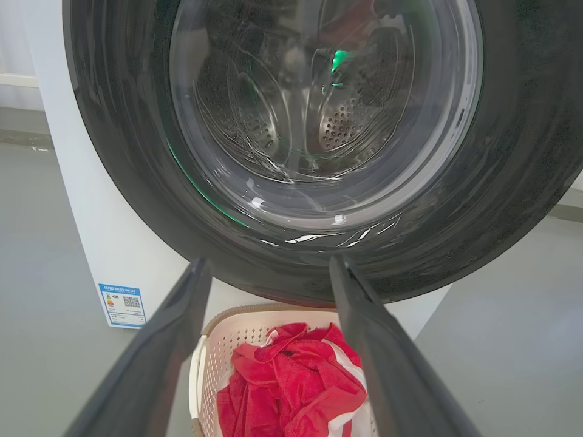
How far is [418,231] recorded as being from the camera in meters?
0.34

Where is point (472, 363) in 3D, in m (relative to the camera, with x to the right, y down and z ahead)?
(0.342, 0.276, 0.572)

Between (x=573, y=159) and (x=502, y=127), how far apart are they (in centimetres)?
6.2

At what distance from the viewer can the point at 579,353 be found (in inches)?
24.79

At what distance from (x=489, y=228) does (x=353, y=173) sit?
0.15 meters

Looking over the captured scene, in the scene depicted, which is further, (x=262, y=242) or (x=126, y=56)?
(x=262, y=242)

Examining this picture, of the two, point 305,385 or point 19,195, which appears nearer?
point 305,385

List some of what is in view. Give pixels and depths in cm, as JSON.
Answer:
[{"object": "drum", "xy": [342, 115], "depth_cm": 33.7}]

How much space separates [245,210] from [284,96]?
13.8 centimetres

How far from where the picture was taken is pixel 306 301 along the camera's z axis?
14.18 inches

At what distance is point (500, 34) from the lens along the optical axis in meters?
0.25

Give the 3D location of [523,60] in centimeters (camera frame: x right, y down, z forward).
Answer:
(19.7, -13.4, 24.7)

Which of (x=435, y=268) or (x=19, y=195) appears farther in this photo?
(x=19, y=195)

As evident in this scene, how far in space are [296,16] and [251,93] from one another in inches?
3.42

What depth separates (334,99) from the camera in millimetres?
327

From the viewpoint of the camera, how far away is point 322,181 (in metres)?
0.38

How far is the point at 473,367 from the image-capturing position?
0.57m

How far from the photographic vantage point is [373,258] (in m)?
0.34
